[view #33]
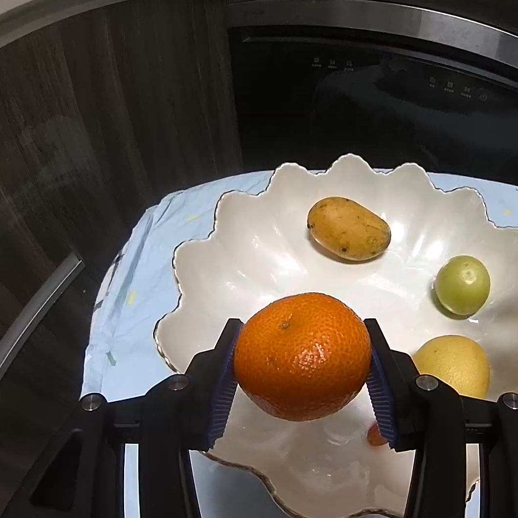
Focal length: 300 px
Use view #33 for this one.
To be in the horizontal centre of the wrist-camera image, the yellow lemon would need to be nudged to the left.
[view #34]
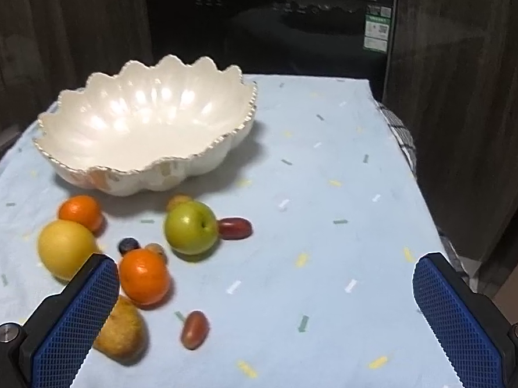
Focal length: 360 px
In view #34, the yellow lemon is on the left.
